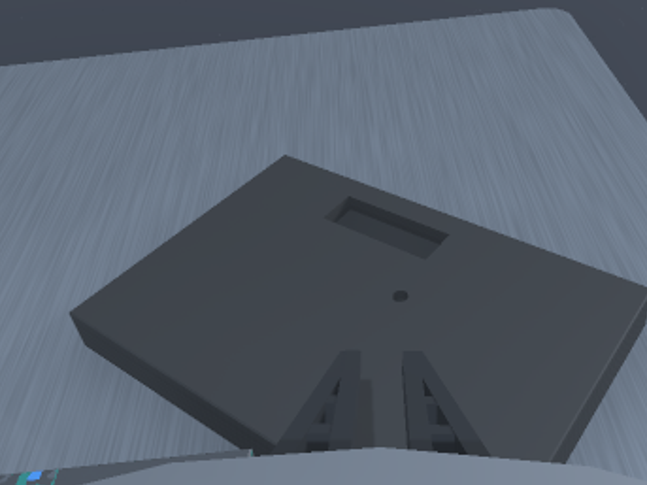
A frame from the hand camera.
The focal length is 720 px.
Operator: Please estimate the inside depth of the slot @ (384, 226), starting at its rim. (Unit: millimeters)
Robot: Approximately 6 millimetres.
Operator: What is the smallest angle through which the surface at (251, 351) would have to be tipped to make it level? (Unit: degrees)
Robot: Approximately 0 degrees.
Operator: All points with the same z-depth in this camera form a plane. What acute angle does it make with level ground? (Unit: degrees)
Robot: Approximately 50 degrees.
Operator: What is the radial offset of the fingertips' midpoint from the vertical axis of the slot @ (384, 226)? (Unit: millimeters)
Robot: Approximately 85 millimetres.
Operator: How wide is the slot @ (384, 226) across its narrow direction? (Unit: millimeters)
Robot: Approximately 14 millimetres.
